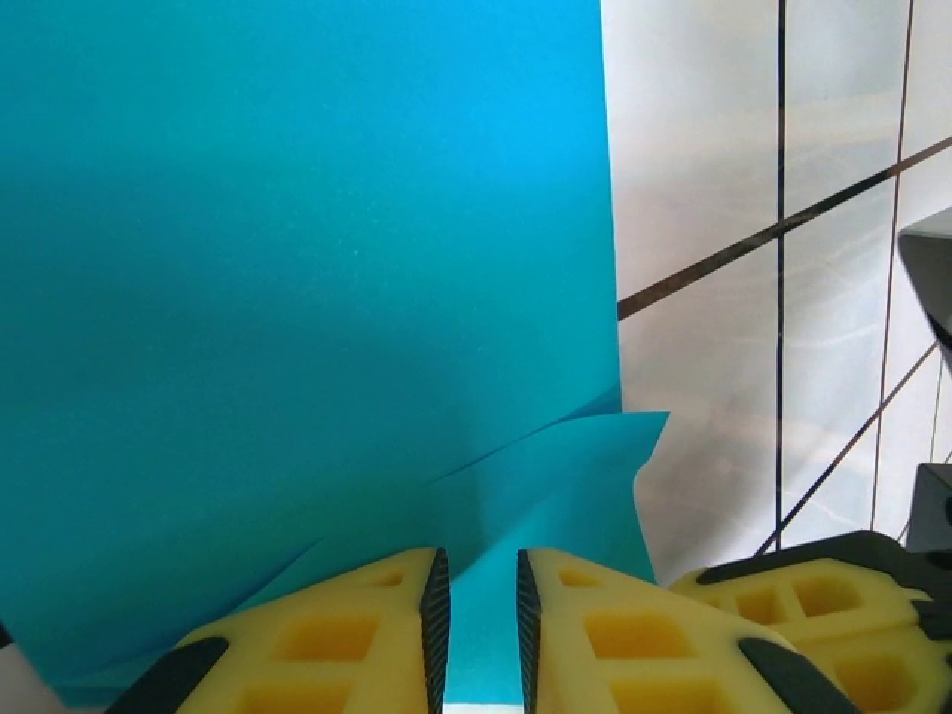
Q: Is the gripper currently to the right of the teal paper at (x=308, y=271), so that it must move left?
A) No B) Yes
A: B
